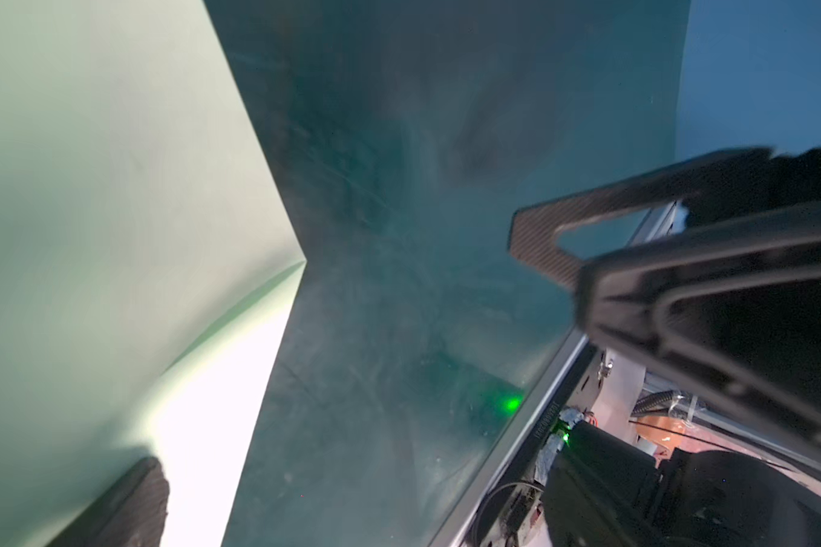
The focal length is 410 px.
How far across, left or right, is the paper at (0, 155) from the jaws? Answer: The sideways correction needed to align the end effector with the paper at (0, 155) is 0.059 m to the left.
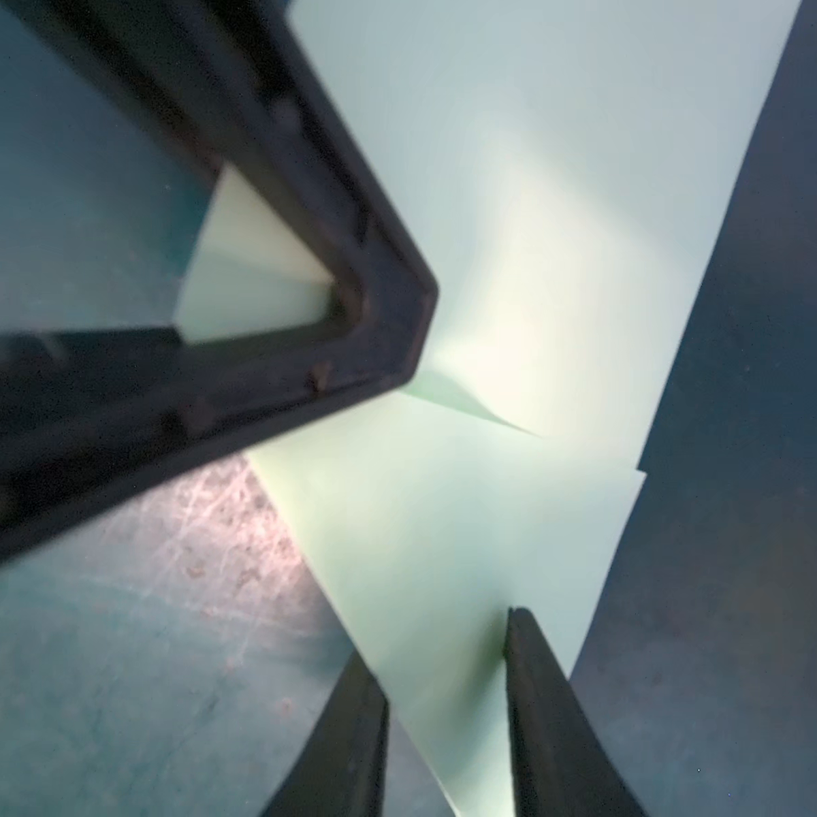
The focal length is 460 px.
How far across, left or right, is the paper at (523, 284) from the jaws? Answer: The sideways correction needed to align the end effector with the paper at (523, 284) is 0.020 m to the right.
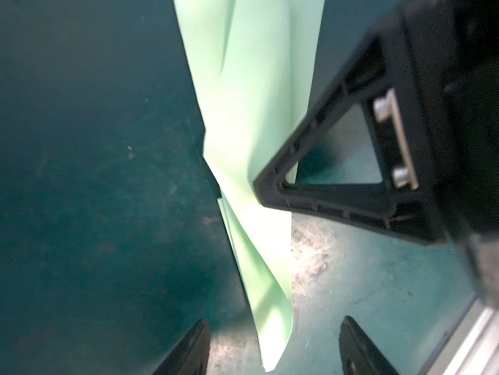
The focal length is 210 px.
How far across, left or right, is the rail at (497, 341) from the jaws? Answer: The sideways correction needed to align the end effector with the rail at (497, 341) is 0.213 m to the right.
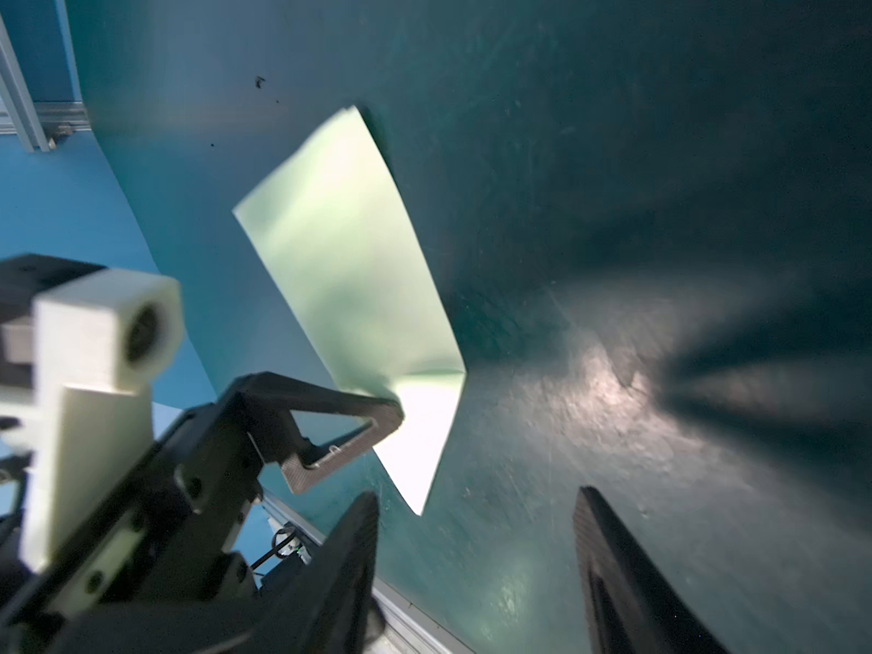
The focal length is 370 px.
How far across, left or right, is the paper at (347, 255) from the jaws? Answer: The sideways correction needed to align the end effector with the paper at (347, 255) is 0.054 m to the left.
